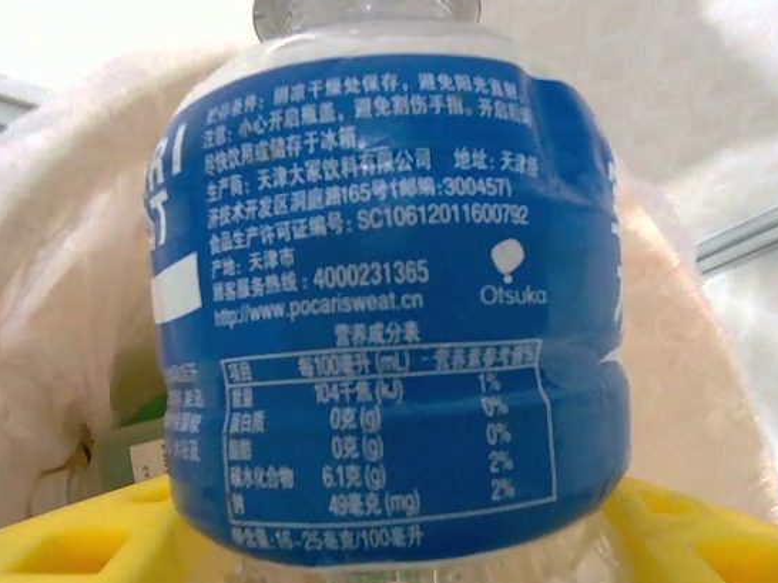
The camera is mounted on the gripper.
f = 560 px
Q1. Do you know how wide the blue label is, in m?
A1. 0.062m.

